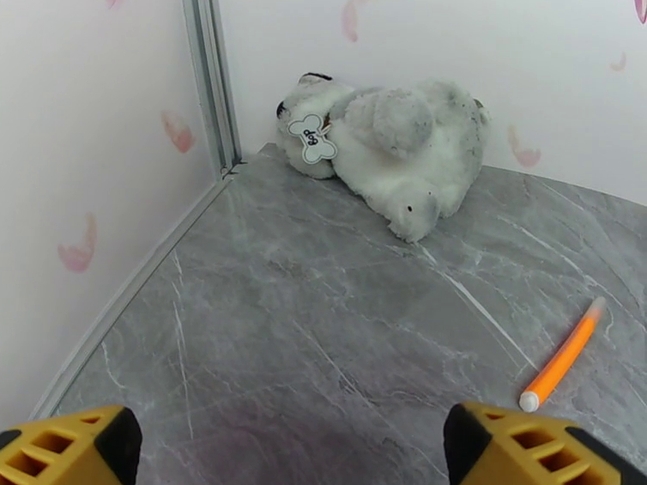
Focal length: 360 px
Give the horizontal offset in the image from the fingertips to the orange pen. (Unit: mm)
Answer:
From here, 144 millimetres right.
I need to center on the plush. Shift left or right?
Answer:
My answer: right.
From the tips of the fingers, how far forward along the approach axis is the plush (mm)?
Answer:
Looks like 193 millimetres.
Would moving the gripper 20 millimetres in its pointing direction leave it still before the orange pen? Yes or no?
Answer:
yes
